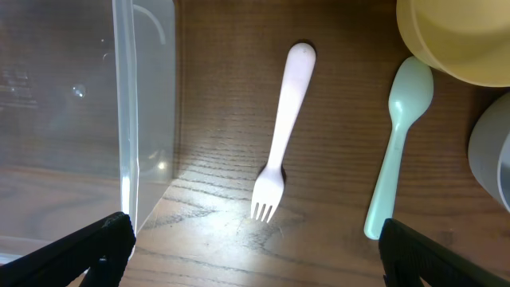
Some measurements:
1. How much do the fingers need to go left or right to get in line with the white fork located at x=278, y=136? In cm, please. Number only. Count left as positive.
-2.1
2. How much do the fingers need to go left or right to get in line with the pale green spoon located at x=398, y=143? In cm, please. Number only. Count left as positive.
-12.0
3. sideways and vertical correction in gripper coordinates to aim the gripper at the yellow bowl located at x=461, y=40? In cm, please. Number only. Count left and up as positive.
[-15.8, 6.1]
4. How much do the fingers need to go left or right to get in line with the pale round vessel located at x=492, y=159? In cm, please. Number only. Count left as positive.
-16.4
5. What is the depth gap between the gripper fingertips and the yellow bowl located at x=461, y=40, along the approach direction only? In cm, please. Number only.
13.8
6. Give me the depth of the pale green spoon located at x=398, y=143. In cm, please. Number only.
21.2
